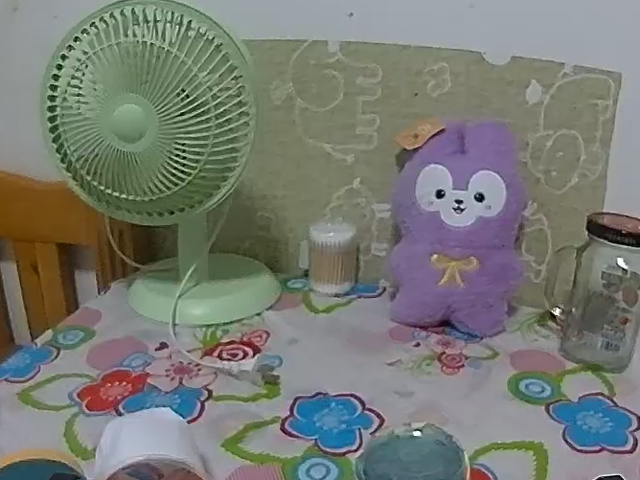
Between the purple plush toy at 455,265 and the green desk fan at 147,88, which has the smaller pixel column number, counting from the image's left edge: the green desk fan at 147,88 or the purple plush toy at 455,265?
the green desk fan

If the robot clears objects from right to left in the image, which does it pick first, the green desk fan at 147,88 or the purple plush toy at 455,265?
the purple plush toy

